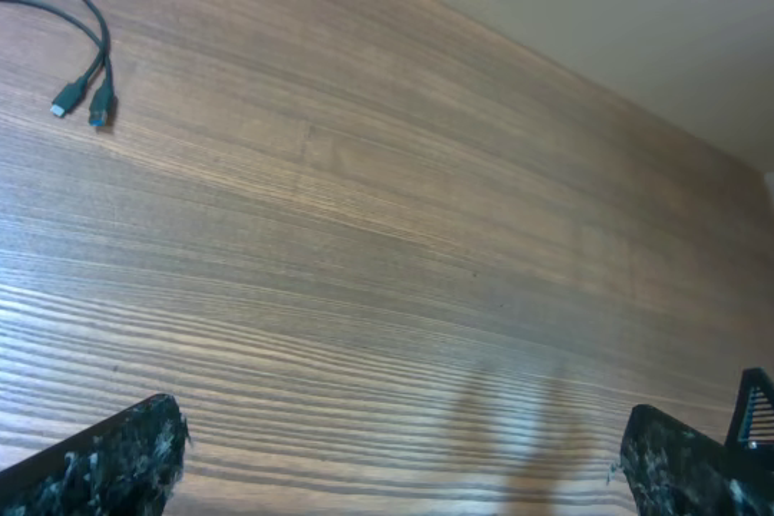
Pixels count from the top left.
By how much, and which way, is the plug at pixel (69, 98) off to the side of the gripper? left by 277 millimeters
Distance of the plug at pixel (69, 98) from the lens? approximately 374 millimeters
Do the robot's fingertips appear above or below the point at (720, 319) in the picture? below
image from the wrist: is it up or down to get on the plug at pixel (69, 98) up
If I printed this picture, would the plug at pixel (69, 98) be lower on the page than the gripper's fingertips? no
